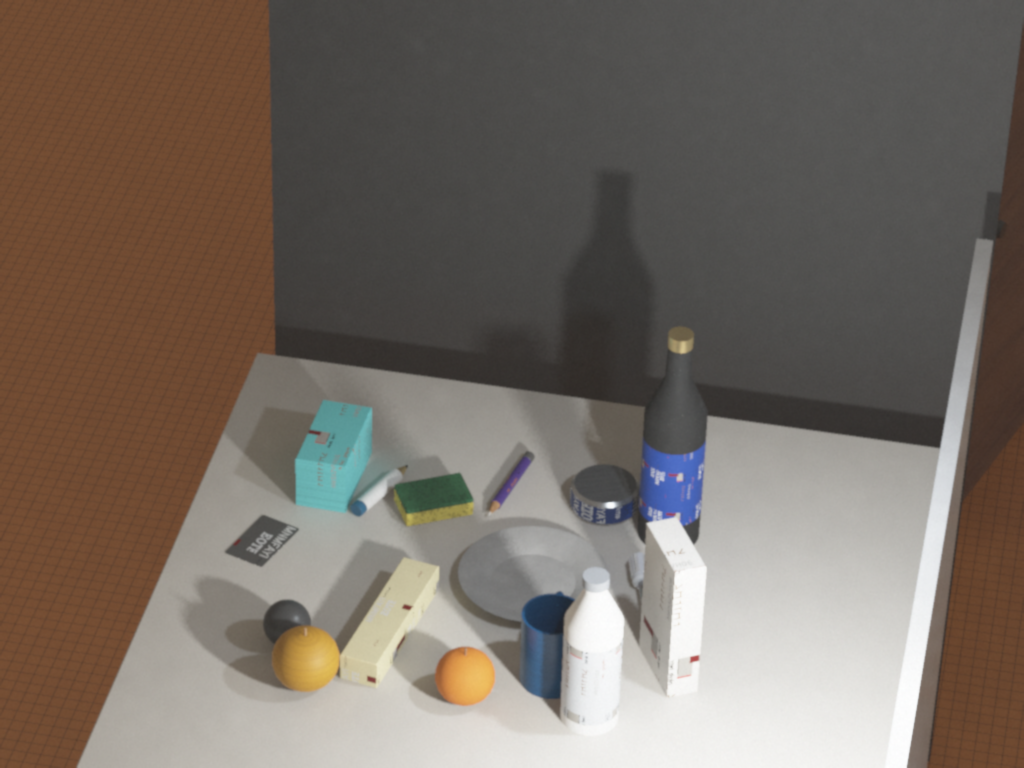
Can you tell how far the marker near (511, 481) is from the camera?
I'd say 447 centimetres.

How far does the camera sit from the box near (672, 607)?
Depth: 410 centimetres.

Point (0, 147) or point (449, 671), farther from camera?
That would be point (0, 147).

